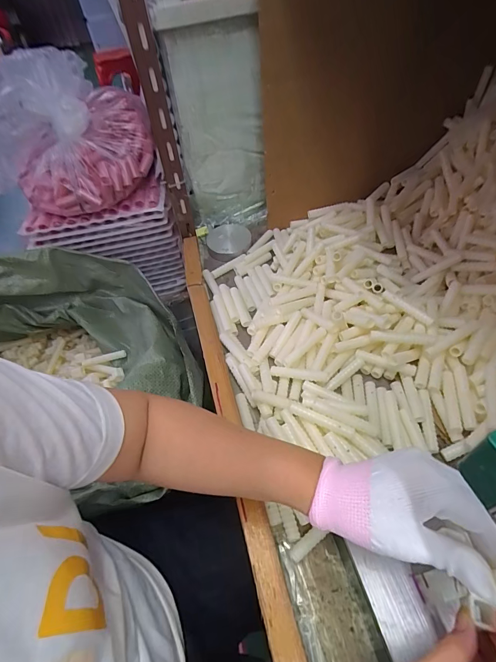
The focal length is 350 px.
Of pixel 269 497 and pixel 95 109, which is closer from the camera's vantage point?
pixel 269 497

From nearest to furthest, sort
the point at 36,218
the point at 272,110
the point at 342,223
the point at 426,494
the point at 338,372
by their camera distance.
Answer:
the point at 426,494
the point at 338,372
the point at 272,110
the point at 342,223
the point at 36,218

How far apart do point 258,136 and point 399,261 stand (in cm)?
34.2

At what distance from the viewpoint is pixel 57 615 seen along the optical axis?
203 millimetres

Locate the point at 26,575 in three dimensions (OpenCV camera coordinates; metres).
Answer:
(-0.124, 0.136, 0.192)

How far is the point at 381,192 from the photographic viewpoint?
26.12 inches

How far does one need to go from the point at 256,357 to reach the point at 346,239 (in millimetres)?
270

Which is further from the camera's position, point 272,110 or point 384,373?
point 272,110

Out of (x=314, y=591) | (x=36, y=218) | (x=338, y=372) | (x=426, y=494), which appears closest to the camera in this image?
(x=426, y=494)

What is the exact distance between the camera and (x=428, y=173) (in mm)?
661

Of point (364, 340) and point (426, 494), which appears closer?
point (426, 494)

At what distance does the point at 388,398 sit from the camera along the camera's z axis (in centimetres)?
44.3

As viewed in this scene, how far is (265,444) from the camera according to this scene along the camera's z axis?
31.4cm

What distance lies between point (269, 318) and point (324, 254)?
15.5cm

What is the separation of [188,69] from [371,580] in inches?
28.83

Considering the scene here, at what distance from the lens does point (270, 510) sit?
1.228ft

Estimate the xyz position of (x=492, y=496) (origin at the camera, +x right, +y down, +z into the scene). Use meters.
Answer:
(0.098, 0.067, 0.139)

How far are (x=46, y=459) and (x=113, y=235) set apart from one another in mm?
609

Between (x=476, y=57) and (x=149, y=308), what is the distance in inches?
29.64

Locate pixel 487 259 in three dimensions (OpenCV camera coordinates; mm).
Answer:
(361, -108, 520)

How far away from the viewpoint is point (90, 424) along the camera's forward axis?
279 mm

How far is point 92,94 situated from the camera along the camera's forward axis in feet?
2.489

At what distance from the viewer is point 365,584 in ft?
0.987
